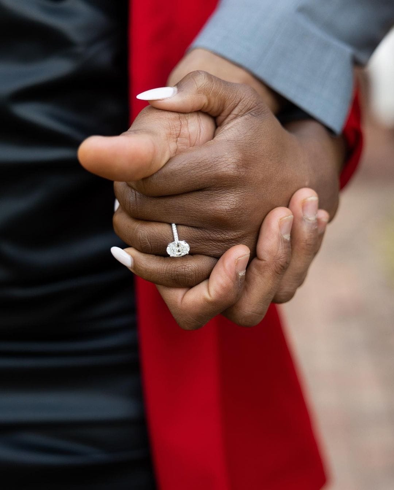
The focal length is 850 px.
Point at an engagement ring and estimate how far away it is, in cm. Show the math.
Position in the image: (177, 245)
Edges: (173, 223), (180, 256)
Size in pixels = sqrt((180 - 173)^2 + (256 - 223)^2) = 34 px
True size ≈ 1.8 cm
Depth = focal length * true size / size in pixels = 850 * 1.8 / 34 = 45.0 cm
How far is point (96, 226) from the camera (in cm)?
57.1
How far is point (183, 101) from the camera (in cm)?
43.5
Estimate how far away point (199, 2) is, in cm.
53.9
